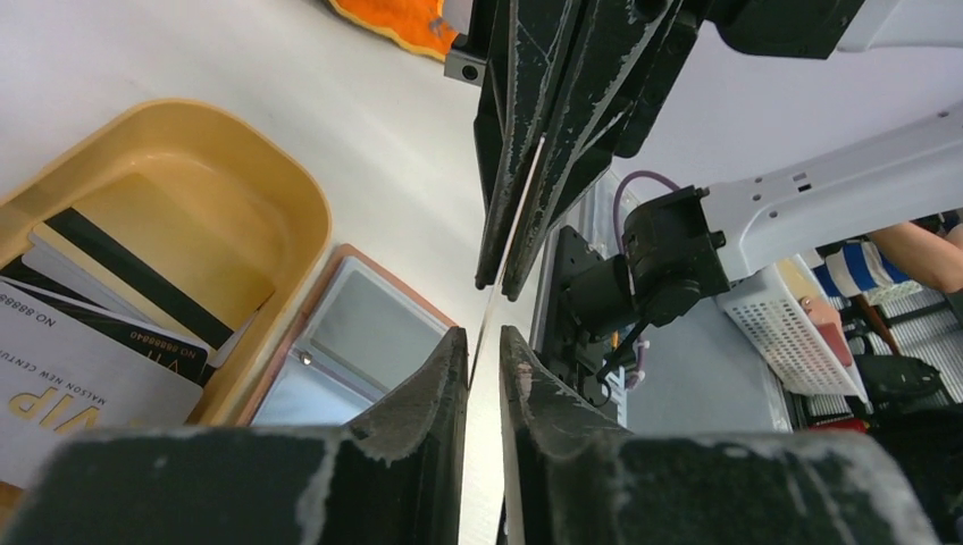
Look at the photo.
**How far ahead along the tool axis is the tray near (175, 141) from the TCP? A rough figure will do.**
13 centimeters

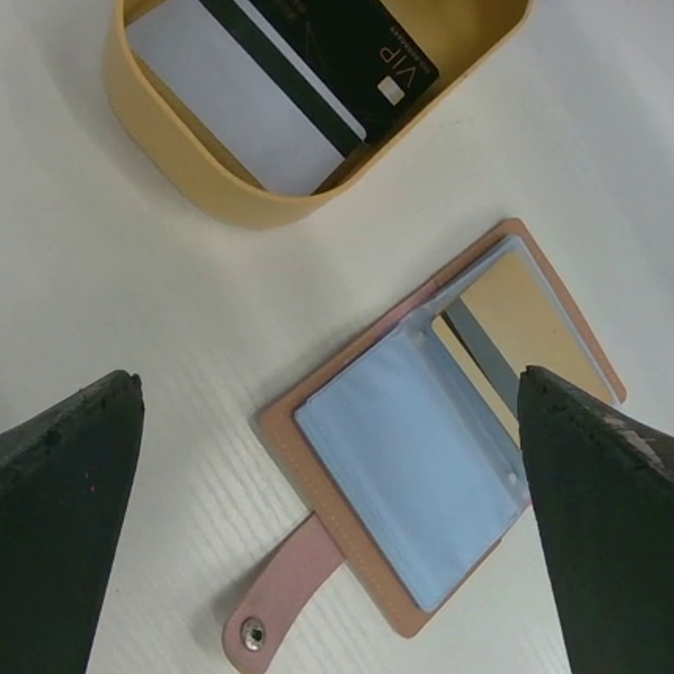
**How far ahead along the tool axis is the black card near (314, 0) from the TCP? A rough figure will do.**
19 centimeters

